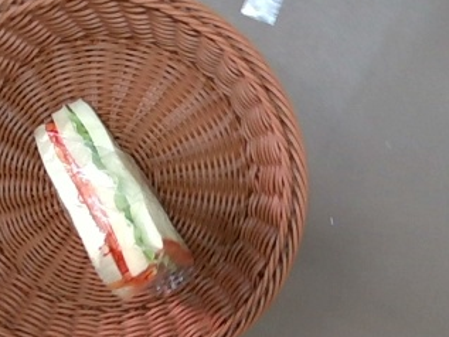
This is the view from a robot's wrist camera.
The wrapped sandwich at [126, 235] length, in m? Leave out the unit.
0.162
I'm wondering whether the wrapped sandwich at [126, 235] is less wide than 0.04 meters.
no
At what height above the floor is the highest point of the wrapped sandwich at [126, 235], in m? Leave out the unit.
0.125
